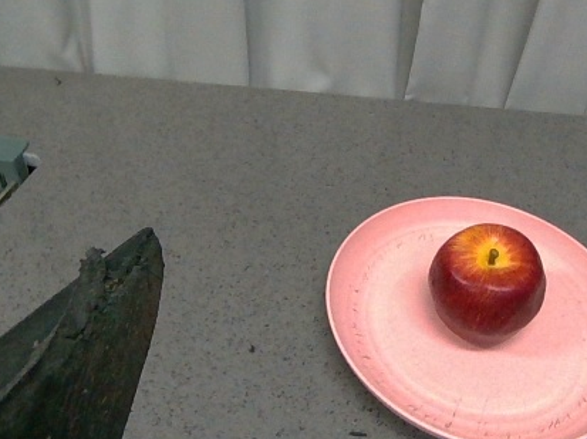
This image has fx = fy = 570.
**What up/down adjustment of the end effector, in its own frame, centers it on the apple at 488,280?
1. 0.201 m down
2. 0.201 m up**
1

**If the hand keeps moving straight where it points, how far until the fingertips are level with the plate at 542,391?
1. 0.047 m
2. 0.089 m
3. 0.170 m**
3

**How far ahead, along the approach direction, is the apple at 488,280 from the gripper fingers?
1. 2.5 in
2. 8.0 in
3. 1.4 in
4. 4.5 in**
2

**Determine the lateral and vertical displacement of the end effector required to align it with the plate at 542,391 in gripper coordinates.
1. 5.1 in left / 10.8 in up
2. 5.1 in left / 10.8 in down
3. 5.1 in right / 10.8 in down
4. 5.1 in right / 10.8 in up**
3

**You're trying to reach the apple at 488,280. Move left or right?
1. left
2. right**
2

